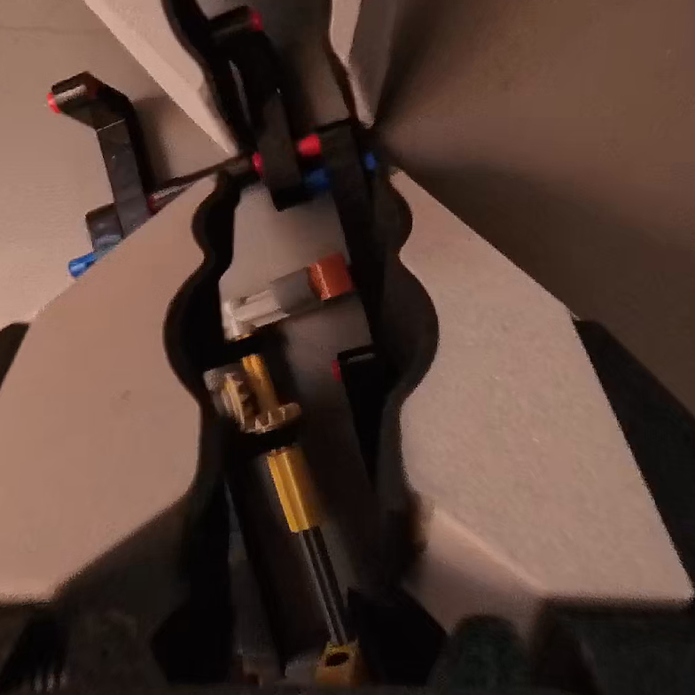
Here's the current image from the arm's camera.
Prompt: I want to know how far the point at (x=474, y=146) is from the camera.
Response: 0.152 metres.

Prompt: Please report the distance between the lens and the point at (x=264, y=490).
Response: 0.161 metres.

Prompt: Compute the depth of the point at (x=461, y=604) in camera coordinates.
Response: 0.074 metres.

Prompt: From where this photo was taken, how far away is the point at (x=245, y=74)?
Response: 0.146 metres.

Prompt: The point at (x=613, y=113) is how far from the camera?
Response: 0.148 metres.

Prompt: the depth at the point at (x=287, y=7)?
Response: 0.157 metres.

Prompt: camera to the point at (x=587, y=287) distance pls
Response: 0.151 metres.

